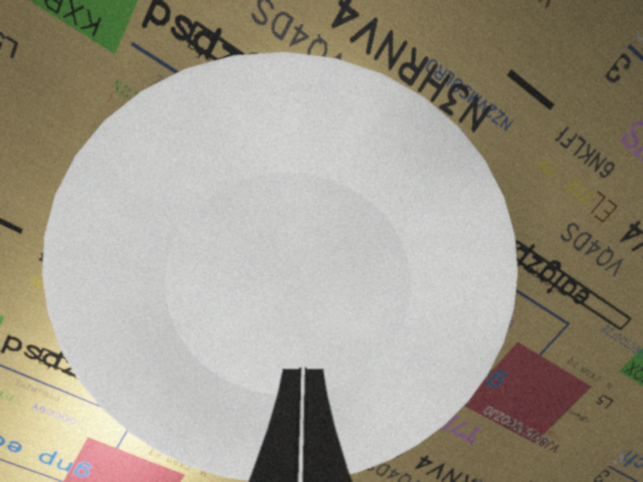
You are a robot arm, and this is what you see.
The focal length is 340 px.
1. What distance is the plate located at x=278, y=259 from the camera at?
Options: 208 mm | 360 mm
208 mm
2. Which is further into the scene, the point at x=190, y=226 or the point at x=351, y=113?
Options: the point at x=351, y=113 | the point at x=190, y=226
the point at x=190, y=226
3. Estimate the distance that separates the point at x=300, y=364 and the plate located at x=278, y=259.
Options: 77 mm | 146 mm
77 mm
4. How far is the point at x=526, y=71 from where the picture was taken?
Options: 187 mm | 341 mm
187 mm
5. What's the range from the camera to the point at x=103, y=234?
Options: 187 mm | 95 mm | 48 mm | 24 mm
187 mm
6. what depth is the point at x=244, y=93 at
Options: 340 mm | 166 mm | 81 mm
166 mm
